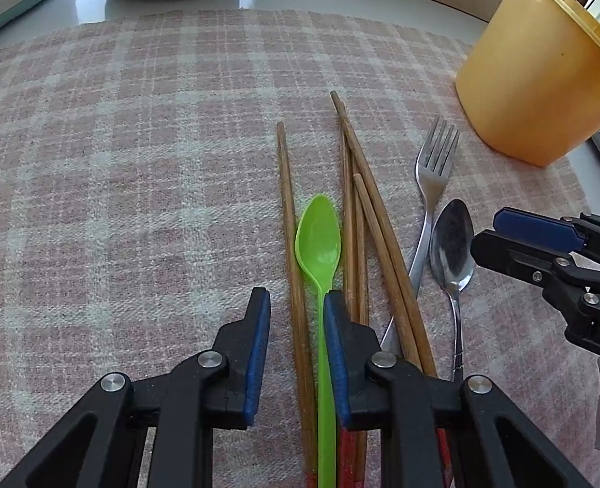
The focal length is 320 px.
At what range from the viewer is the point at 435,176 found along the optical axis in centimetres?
18.7

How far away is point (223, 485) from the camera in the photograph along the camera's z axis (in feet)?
0.337

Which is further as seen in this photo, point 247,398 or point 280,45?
point 280,45

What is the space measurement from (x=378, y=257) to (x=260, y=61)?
14.8 cm

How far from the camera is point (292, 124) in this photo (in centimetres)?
17.4

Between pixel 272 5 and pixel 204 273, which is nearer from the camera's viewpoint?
pixel 204 273

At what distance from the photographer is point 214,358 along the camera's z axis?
8.1 cm

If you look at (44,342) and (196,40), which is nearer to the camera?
(44,342)

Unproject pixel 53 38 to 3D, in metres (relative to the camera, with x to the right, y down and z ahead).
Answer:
(-0.197, -0.158, 0.156)

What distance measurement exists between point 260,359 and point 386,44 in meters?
0.272

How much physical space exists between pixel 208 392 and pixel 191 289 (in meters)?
0.064

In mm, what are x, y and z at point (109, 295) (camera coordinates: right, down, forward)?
(-81, 24, 119)

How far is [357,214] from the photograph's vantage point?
0.522 feet

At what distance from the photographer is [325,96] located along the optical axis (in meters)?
0.190

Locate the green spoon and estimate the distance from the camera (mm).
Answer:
(318, 243), 145 mm

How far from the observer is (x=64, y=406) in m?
0.095

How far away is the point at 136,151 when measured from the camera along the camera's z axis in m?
0.144

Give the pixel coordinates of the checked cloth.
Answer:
(86, 150)

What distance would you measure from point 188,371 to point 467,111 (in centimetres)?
26.5
